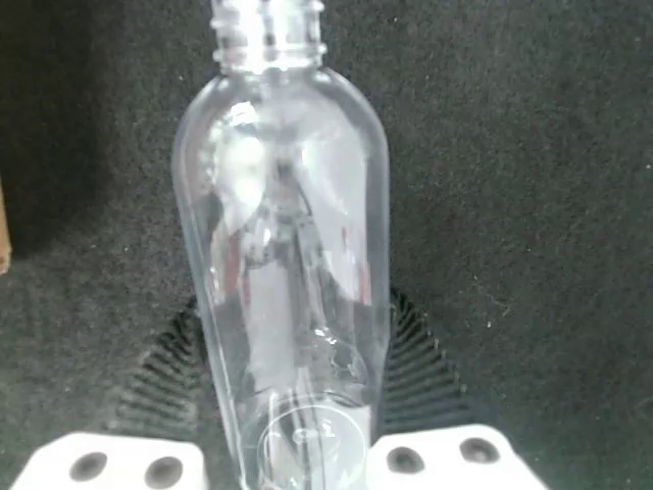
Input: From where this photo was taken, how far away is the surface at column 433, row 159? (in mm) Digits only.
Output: 131
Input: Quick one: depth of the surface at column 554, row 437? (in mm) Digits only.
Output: 151
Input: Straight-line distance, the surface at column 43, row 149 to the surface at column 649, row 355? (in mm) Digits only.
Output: 191
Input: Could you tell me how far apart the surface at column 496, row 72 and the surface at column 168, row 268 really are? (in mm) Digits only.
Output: 108
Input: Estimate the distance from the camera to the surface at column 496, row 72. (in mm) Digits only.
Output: 127
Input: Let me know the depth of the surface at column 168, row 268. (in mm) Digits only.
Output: 137
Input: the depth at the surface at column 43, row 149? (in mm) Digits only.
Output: 129
